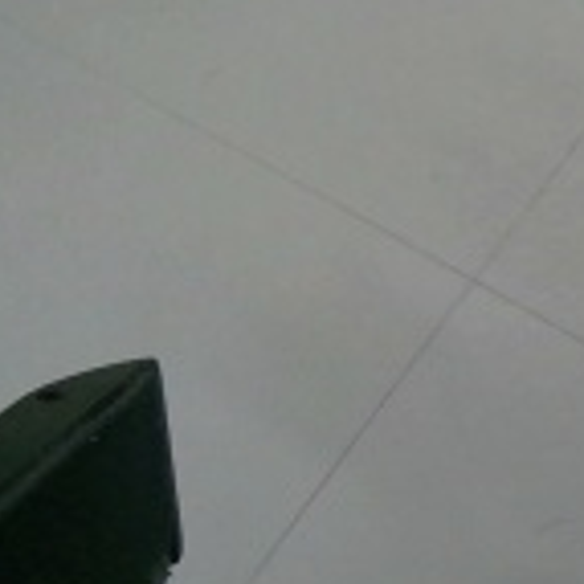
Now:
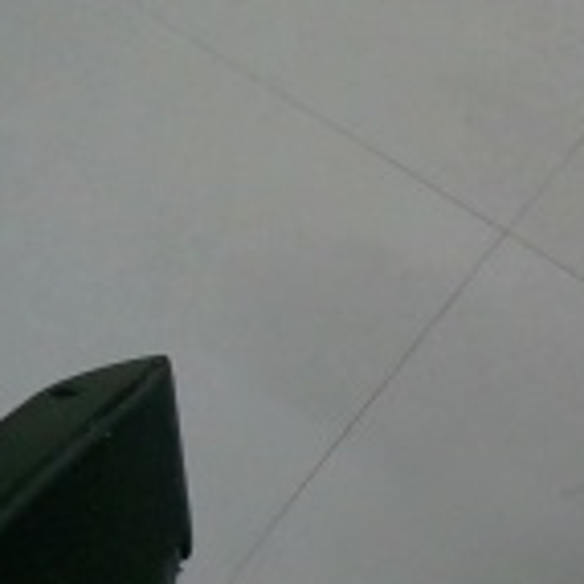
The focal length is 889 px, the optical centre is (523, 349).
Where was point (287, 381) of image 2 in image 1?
[269, 432]
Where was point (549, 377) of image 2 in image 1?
[521, 417]
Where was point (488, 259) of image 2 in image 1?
[458, 306]
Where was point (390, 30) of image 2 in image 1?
[358, 94]
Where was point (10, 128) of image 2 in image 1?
out of view
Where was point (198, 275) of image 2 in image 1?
[180, 334]
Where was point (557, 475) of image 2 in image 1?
[532, 511]
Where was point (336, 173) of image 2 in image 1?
[311, 231]
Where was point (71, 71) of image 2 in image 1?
[55, 146]
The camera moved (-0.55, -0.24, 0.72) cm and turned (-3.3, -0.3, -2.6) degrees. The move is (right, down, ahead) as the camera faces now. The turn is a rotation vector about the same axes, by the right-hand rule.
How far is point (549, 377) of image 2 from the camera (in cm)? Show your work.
Same point in image 1: (521, 417)
Lens distortion: small
With the camera's turn undone = (521, 417) rotated by (3.3, 0.3, 2.6) degrees = (524, 366)
Shift in x = 524 - 549 = -25 px
Pixels from centre = 524 - 523 = 1 px
Depth = (focal length · move right - pixels from centre · move ahead) / shift = (889 · (-0.55) - 1 · 0.72) / (-25) = (-488.95 - 0.72) / (-25) = -489.67 / (-25) = 19.6 cm
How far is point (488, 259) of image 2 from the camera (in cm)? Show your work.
Same point in image 1: (458, 306)
Lens distortion: small
With the camera's turn undone = (458, 306) rotated by (3.3, 0.3, 2.6) degrees = (466, 252)
Shift in x = 466 - 488 = -22 px
Pixels from centre = 466 - 523 = -57 px
Depth = (focal length · move right - pixels from centre · move ahead) / shift = (889 · (-0.55) - (-57) · 0.72) / (-22) = (-488.95 - (-41.04)) / (-22) = -447.91 / (-22) = 20.4 cm
